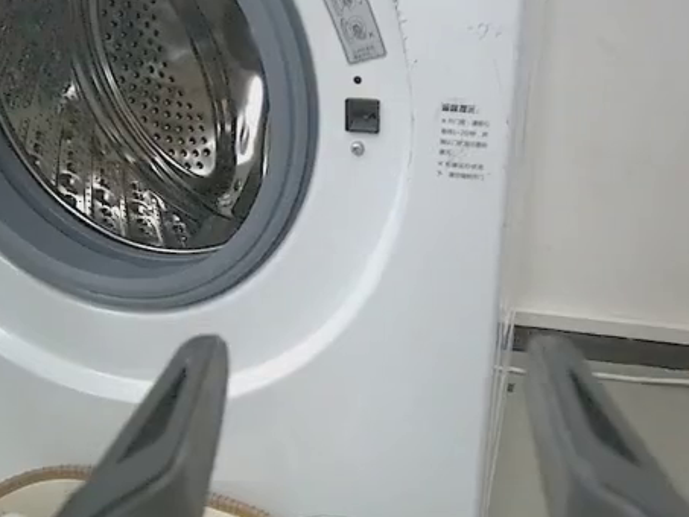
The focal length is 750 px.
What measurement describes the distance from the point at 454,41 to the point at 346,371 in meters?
0.241

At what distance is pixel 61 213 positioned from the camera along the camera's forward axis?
66.6 cm

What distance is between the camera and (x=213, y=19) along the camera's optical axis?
0.856m

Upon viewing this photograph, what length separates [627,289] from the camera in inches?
39.81

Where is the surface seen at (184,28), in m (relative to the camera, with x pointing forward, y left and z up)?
(0.854, 0.178, 0.255)

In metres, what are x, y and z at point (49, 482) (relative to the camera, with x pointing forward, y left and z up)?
(0.655, 0.263, -0.199)

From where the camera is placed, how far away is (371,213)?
1.658 ft

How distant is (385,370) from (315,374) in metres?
0.055

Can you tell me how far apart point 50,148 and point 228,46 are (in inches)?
9.71

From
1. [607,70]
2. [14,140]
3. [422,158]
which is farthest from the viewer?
[607,70]

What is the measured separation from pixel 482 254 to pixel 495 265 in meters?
0.011

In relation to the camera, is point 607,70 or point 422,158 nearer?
point 422,158

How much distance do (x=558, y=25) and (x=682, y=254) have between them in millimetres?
337

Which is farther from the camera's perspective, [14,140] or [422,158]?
[14,140]

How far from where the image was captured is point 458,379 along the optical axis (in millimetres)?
519

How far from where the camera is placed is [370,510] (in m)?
0.594

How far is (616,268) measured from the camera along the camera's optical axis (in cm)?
100.4

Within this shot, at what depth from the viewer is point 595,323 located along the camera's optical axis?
104.0 cm

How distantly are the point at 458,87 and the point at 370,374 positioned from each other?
213 millimetres

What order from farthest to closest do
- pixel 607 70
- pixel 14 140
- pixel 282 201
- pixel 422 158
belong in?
pixel 607 70 > pixel 14 140 > pixel 282 201 > pixel 422 158

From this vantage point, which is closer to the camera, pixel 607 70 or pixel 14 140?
pixel 14 140

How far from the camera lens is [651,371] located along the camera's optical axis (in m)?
1.044

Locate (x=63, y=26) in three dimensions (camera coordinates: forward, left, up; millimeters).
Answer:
(721, 265, 217)
